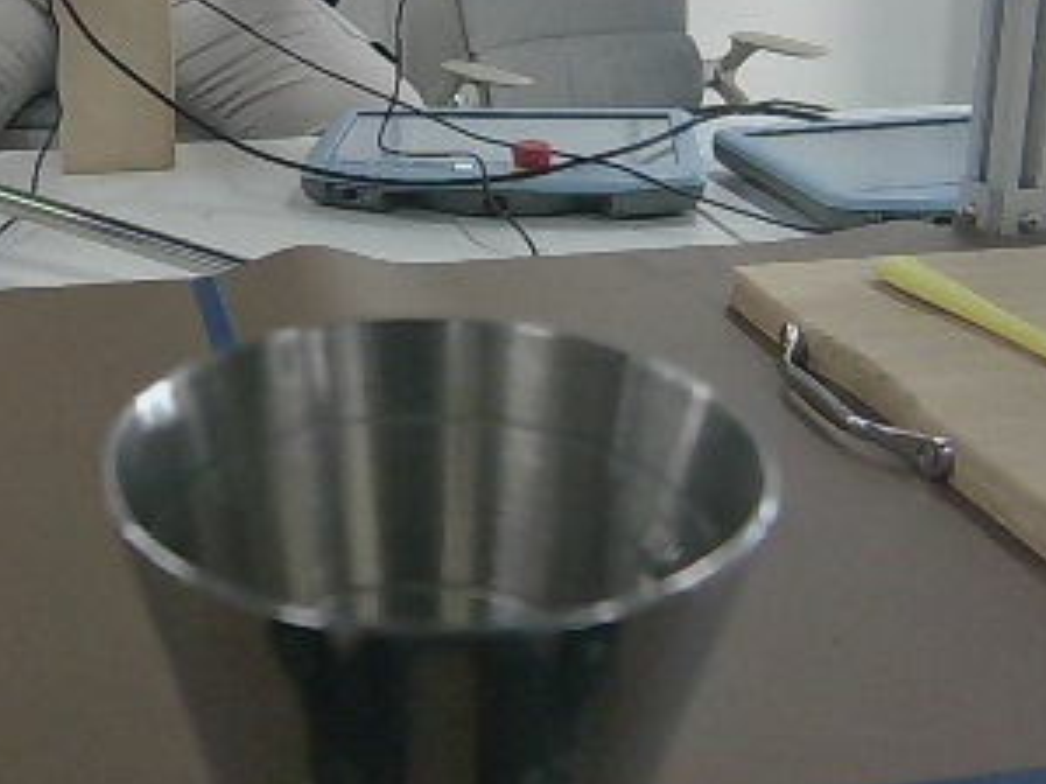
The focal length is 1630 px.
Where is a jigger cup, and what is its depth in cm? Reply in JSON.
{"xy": [435, 673], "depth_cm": 17.8}
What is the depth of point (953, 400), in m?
0.538
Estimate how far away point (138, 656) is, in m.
0.424
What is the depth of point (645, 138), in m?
1.276
